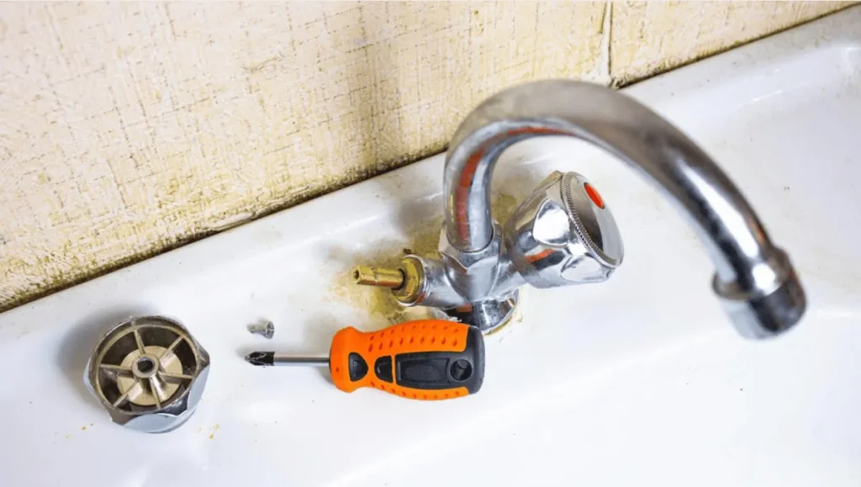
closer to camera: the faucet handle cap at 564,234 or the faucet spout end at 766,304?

Looks like the faucet spout end.

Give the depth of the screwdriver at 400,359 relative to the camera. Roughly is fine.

The camera is 522 mm from the screwdriver at 400,359.

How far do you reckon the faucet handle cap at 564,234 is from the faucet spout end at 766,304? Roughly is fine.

Close to 116 mm.

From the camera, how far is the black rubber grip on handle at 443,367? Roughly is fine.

Approximately 517 mm.

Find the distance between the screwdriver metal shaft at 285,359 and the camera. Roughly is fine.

It's 537 mm away.

